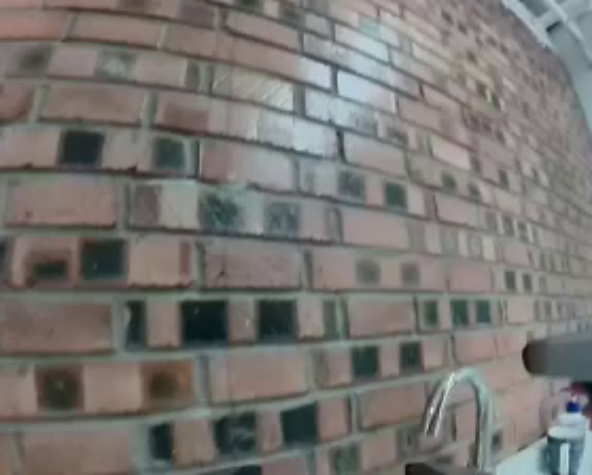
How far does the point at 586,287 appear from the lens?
0.744 m

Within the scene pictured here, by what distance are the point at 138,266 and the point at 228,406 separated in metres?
0.167

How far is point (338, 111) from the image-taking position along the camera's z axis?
1.556ft

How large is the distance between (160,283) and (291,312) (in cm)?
14.4

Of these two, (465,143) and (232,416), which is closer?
(232,416)

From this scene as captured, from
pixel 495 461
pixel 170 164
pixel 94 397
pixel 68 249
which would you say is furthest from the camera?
pixel 495 461

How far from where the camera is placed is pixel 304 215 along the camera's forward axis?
398 millimetres

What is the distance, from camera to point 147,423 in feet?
0.857

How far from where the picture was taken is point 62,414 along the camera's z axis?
235mm

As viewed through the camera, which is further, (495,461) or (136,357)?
(495,461)

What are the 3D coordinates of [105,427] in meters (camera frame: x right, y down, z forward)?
(-0.185, 0.166, 0.246)

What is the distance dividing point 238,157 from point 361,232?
181mm

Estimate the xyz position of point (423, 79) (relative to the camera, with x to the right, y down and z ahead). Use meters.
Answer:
(0.242, -0.325, 0.605)

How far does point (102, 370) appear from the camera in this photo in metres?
0.263

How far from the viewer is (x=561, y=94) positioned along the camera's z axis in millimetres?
1107

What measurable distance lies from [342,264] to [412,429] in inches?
9.99

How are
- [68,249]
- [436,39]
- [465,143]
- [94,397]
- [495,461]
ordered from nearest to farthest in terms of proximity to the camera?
1. [94,397]
2. [68,249]
3. [495,461]
4. [465,143]
5. [436,39]

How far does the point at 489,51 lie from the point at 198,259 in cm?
101.3

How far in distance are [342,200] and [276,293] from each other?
15.8 cm

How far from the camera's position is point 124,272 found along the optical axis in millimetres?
298

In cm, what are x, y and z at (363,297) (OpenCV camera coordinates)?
(8.7, 7.6, 39.9)

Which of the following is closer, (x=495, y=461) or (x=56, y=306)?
(x=56, y=306)

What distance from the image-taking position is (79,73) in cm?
33.8
